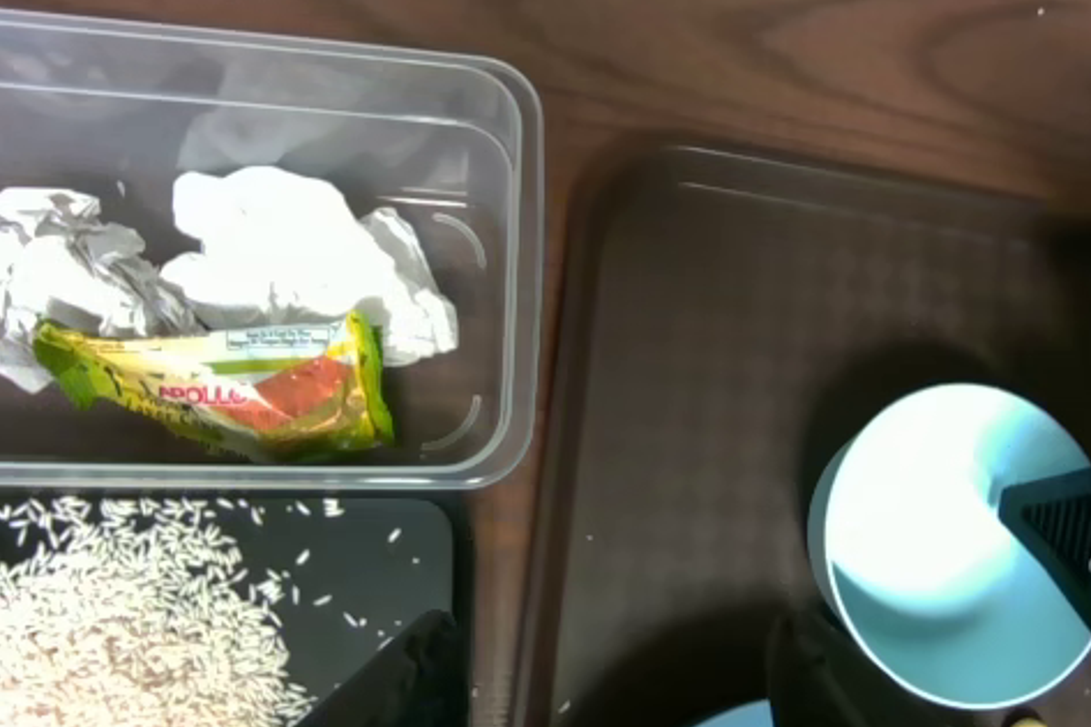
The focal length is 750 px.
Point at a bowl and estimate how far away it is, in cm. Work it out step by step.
Location: (939, 591)
Edges: (946, 386), (954, 705)
Span in pixels = √((954 − 946)² + (705 − 386)²) = 319 px
Physical span ≈ 12.4 cm
Distance = focal length × physical span / span in pixels = 750 × 12.4 / 319 = 29.2 cm
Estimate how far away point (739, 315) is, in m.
0.333
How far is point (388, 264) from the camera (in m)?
0.280
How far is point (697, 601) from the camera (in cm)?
31.1
